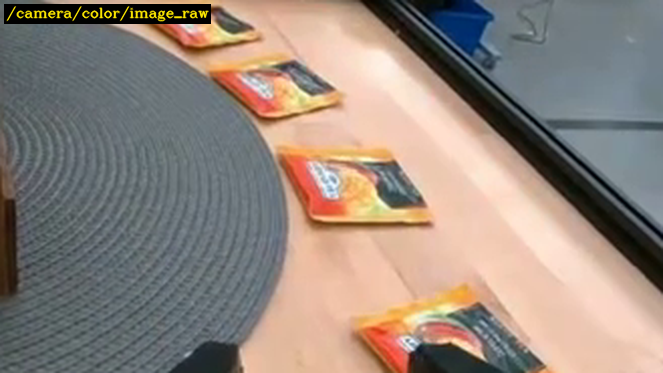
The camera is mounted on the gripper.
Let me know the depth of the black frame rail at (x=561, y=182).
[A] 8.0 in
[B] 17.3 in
B
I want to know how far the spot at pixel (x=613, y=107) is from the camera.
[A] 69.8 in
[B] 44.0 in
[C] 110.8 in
C
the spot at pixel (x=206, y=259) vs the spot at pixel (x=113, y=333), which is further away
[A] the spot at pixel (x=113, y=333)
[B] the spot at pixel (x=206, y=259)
B
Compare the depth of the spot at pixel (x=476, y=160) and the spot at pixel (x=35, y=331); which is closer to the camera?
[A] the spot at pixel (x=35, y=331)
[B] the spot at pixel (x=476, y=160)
A
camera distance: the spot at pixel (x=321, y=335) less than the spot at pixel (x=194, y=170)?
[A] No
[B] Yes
B
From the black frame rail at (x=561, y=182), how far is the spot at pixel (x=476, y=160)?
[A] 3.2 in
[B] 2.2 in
B
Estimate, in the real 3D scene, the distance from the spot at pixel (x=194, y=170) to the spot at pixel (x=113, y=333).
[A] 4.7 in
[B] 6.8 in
A
